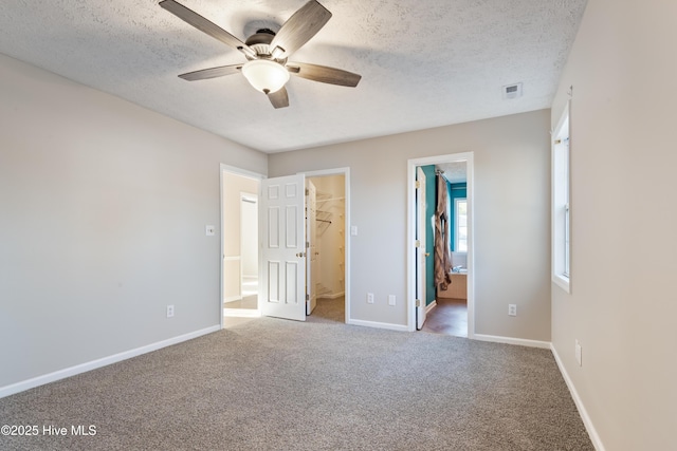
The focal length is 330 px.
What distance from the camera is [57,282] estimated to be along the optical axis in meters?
2.62

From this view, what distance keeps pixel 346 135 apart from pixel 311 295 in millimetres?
2456

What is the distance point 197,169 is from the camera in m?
3.86

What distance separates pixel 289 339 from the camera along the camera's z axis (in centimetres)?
366

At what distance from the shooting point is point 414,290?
3955mm

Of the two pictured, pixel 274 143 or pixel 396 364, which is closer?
pixel 396 364

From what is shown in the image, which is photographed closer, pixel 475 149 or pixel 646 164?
pixel 646 164

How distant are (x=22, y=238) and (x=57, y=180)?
0.51 m

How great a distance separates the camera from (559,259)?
302 cm

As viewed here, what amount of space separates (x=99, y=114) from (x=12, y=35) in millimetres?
834

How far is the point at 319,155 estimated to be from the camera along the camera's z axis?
463 cm

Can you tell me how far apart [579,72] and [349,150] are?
2687 mm

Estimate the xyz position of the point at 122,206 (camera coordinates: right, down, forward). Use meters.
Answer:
(-2.04, -0.18, 3.08)

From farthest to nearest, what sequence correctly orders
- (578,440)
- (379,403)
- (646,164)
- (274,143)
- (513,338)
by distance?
(274,143) → (513,338) → (379,403) → (578,440) → (646,164)

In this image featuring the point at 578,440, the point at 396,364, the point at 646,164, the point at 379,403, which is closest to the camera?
the point at 646,164

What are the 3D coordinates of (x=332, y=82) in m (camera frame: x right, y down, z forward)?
(-0.04, -1.01, 2.31)

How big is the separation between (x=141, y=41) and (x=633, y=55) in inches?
106

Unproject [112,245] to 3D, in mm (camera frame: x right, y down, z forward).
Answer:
(-2068, 184, 3000)

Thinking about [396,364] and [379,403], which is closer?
[379,403]

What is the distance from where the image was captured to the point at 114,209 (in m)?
3.03

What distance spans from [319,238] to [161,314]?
315 centimetres

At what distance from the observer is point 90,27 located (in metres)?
2.04

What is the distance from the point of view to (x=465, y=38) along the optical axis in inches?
84.7
